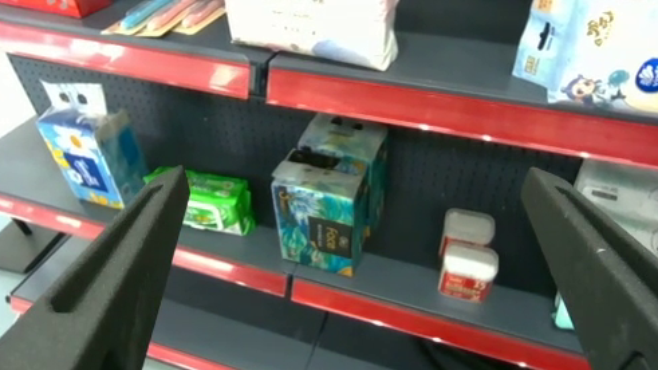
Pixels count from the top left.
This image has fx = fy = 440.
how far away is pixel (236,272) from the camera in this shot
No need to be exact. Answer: 76 centimetres.
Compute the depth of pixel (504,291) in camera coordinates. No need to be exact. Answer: 73 centimetres.
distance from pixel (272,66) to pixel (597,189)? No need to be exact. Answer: 55 centimetres.
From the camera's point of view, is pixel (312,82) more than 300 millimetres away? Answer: Yes.
